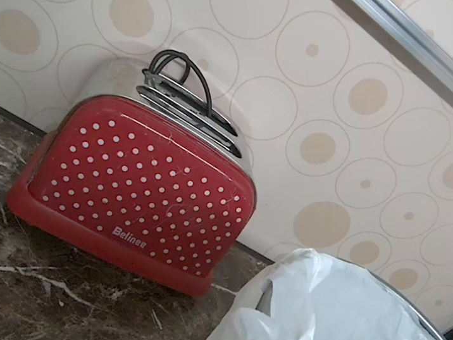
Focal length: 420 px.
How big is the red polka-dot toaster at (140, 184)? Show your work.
Actual span ≈ 27.2 cm
Opposite edges: (99, 257), (203, 75)
Apparent span = √((203 - 99)² + (257 - 75)²) = 210 px
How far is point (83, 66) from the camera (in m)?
0.60
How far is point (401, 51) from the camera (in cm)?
60.7
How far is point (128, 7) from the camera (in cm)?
56.2
